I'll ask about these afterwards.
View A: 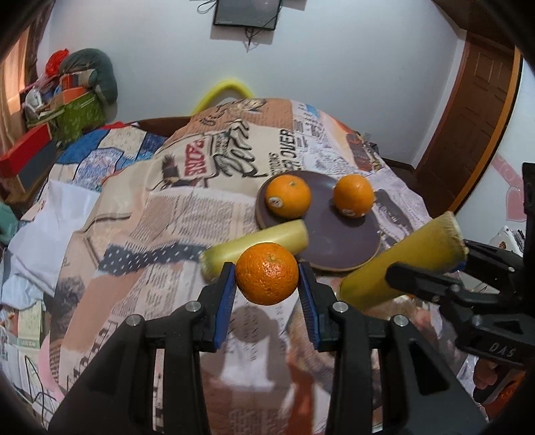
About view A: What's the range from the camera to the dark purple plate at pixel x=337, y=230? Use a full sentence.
The scene depth at the dark purple plate at pixel x=337, y=230 is 28.8 centimetres.
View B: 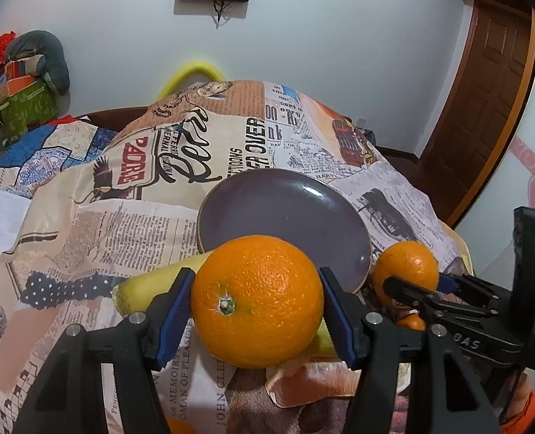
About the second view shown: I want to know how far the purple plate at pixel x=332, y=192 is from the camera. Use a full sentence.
The camera is separated from the purple plate at pixel x=332, y=192 by 30.4 centimetres.
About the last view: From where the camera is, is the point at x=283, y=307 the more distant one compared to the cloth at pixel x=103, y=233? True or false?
False.
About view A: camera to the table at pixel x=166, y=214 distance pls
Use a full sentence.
The scene depth at the table at pixel x=166, y=214 is 25.3 centimetres.
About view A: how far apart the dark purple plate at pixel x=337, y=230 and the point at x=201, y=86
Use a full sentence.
The distance separating the dark purple plate at pixel x=337, y=230 and the point at x=201, y=86 is roughly 138.7 centimetres.
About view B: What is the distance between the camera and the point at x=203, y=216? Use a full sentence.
Along the camera's viewing axis, the point at x=203, y=216 is 23.5 centimetres out.
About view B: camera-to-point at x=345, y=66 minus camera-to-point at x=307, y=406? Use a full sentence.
The point at x=345, y=66 is farther from the camera than the point at x=307, y=406 by 117.7 centimetres.
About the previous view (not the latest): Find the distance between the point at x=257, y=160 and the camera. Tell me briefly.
The scene depth at the point at x=257, y=160 is 42.4 centimetres.
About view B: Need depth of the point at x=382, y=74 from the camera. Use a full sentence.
The point at x=382, y=74 appears at a camera distance of 137.8 centimetres.
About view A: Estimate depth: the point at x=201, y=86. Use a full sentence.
Relative to the camera, the point at x=201, y=86 sits at a depth of 117.1 centimetres.
